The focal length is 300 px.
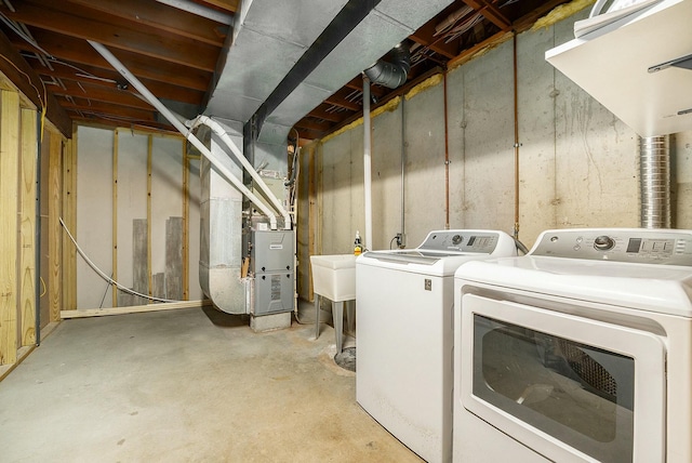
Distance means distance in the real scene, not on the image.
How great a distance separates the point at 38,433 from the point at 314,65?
2.70m

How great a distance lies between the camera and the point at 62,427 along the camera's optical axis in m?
1.66

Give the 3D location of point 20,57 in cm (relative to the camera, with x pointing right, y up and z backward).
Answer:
(-265, 141, -246)

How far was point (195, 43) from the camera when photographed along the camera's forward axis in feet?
8.16

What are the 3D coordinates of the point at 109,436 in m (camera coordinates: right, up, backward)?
(-1.23, -1.07, -1.59)

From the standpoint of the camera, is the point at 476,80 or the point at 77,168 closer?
the point at 476,80

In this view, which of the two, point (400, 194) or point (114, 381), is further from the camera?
point (400, 194)

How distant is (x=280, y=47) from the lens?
1.94m

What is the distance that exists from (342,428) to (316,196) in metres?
3.25

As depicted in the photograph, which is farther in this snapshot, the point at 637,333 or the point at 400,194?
the point at 400,194

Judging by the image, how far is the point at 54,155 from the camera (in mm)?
3449

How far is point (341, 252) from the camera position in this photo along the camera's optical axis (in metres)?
3.93

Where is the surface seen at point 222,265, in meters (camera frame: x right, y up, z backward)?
(-1.28, -0.35, -3.13)

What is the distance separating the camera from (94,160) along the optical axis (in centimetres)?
392

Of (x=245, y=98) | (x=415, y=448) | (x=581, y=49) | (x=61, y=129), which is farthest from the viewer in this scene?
(x=61, y=129)

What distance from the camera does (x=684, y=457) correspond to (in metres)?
0.67

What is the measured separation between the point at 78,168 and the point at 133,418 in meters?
3.56

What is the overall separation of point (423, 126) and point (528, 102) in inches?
35.1

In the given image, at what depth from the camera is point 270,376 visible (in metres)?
2.23

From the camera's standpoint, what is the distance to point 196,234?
4.47 m

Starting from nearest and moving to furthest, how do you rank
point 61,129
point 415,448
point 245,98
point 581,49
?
point 581,49 → point 415,448 → point 245,98 → point 61,129

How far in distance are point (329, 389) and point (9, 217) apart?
275 cm

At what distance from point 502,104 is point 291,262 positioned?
2431 mm
